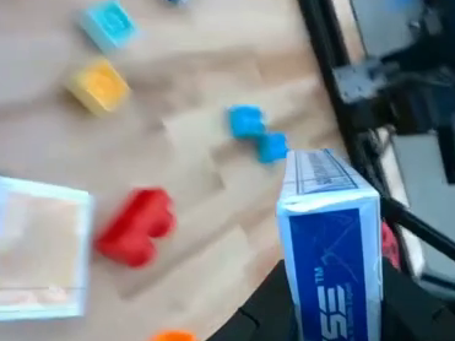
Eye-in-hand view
Operator: Ignore everything else; how wide is the small teal block at x=106, y=22, in millimeters?
Robot: 36 mm, roughly.
Operator: How far would I have to move to get from the small teal block at x=106, y=22 to the blue card pack at x=329, y=201 in a straight line, in millimeters?
Robot: About 329 mm, straight-line.
Operator: Hey, which is nearer the camera, the small teal block at x=106, y=22 or the blue card pack at x=329, y=201?
Robot: It's the blue card pack.
